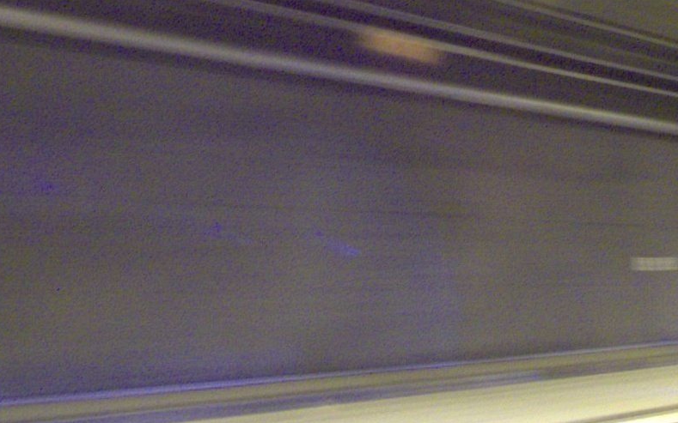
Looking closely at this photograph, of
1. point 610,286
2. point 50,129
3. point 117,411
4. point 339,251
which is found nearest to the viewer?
point 117,411

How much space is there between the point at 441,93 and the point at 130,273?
4287 mm

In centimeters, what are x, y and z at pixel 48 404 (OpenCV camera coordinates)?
(-260, 173, 848)

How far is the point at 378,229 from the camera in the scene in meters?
10.6

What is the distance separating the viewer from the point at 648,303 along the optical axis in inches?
507

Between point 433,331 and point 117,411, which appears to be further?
point 433,331

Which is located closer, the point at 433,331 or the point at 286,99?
the point at 286,99

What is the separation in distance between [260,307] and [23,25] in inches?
137

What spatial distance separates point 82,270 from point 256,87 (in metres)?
2.65

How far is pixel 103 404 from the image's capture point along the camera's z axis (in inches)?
331

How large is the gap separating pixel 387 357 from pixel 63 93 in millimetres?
4501

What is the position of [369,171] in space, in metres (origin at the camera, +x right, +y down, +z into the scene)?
(0.40, -0.47, 10.56)

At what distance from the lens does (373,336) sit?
1043cm

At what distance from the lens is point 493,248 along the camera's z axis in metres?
11.4

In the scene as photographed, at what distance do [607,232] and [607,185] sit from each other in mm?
693

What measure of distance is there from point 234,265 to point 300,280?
2.62 feet

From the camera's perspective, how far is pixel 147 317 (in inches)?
364

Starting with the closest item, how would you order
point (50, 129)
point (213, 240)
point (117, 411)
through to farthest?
point (117, 411) < point (50, 129) < point (213, 240)

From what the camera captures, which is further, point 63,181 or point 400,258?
point 400,258

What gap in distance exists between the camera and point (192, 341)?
941 centimetres

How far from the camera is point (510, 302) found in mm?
11519

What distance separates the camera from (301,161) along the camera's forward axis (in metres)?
10.2

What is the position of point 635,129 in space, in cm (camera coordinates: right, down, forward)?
(467, -128, 1300)
